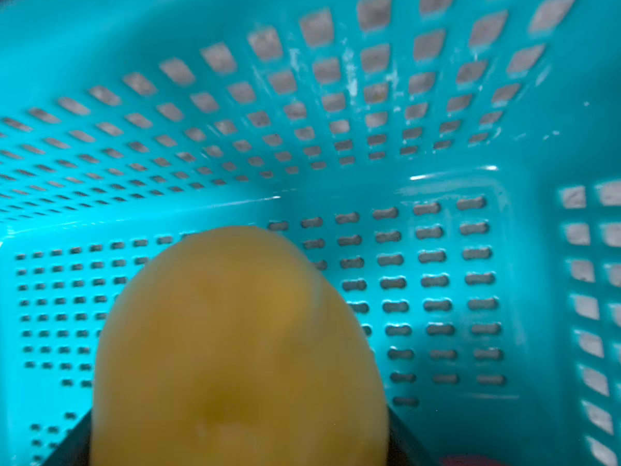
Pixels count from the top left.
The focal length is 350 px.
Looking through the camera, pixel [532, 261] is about 14.4 centimetres away.
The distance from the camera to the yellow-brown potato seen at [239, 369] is 6.3 centimetres.
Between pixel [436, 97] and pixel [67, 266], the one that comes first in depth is pixel [436, 97].
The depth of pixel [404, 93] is 9.7 centimetres.
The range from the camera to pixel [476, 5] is 7.1 centimetres.
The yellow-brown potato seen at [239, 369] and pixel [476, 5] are 7.7 centimetres apart.
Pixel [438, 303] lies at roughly 15.3 centimetres from the camera.
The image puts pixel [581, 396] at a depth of 13.5 centimetres.
